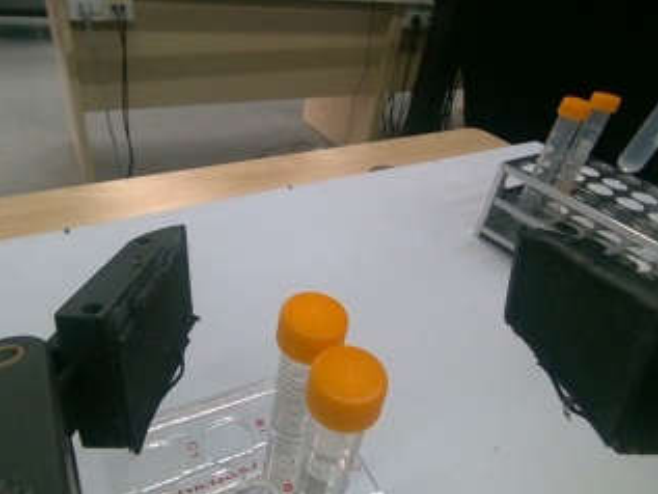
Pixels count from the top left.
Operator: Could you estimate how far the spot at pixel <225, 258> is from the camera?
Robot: roughly 33.8 centimeters
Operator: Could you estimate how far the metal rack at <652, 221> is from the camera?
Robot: roughly 32.9 centimeters
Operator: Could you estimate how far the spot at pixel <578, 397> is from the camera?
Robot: roughly 8.3 centimeters
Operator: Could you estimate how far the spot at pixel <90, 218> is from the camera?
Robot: roughly 38.4 centimeters
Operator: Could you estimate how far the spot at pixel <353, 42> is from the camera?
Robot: roughly 165.6 centimeters
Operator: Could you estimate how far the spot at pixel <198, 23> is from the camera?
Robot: roughly 137.6 centimeters
